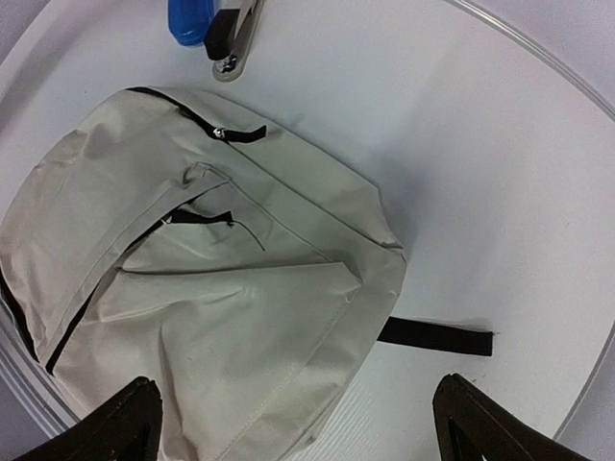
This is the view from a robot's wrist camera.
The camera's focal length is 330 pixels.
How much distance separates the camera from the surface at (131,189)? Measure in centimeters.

25.1 centimeters.

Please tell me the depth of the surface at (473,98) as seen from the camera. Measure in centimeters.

32.2 centimeters.

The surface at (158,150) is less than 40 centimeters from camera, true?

Yes.

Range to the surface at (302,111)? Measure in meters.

0.336 meters.

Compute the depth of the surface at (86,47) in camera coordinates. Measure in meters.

0.391 meters.

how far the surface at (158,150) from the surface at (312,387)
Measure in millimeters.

235 millimeters.

